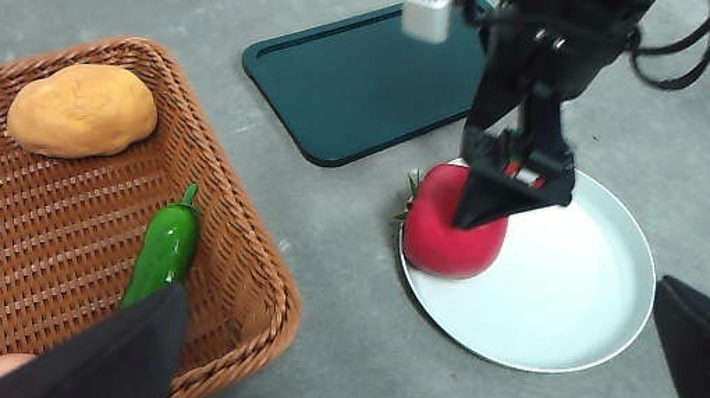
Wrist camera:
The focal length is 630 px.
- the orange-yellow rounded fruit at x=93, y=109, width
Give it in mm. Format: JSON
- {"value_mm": 65}
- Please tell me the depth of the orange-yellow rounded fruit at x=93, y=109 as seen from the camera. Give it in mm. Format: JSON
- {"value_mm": 434}
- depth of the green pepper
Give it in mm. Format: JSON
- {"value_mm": 392}
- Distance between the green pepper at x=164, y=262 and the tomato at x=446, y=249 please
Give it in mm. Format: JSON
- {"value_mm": 176}
